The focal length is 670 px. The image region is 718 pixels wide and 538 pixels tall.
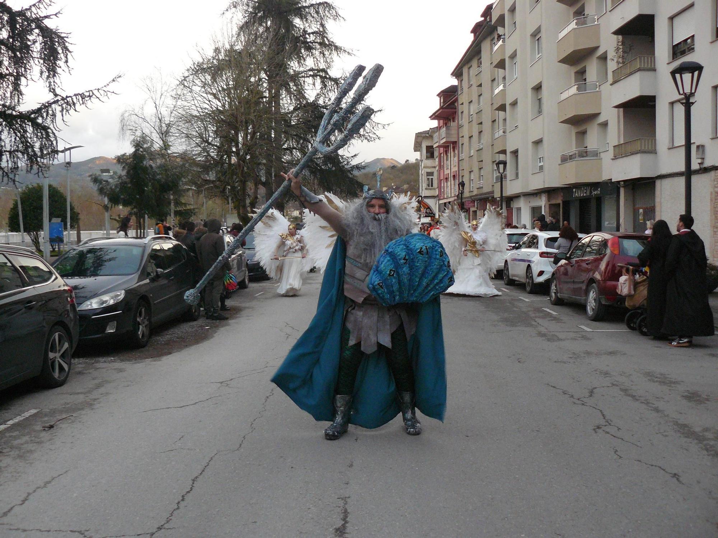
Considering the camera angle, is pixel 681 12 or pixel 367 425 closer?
pixel 367 425

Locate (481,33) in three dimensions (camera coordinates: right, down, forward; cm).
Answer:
(853, -1634, 4669)

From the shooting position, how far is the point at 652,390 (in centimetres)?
662

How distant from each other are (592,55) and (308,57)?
532 inches

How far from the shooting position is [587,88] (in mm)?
28469

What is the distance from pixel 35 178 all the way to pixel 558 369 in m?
12.1

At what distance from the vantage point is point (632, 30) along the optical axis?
2477 centimetres

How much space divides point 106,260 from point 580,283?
319 inches

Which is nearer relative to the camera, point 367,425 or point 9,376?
point 367,425

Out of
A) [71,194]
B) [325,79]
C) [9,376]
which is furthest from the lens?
[71,194]

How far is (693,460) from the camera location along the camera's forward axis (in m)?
4.48

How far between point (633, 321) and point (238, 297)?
9.52 m

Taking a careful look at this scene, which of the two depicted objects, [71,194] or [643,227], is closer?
[643,227]

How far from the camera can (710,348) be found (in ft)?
30.0

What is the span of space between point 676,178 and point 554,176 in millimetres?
10243

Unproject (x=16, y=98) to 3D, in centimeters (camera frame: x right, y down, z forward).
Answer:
(-714, -356, 1404)

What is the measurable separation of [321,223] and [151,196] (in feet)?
79.8

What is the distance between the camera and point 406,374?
4.75 metres

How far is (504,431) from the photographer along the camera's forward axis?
5113mm

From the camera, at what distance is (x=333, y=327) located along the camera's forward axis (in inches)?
188

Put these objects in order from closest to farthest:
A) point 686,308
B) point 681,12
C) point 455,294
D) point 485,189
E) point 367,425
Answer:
point 367,425 → point 686,308 → point 455,294 → point 681,12 → point 485,189

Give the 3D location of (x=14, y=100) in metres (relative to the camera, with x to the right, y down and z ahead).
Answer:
(-7.16, -3.51, 14.02)

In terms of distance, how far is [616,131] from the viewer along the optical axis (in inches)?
1043
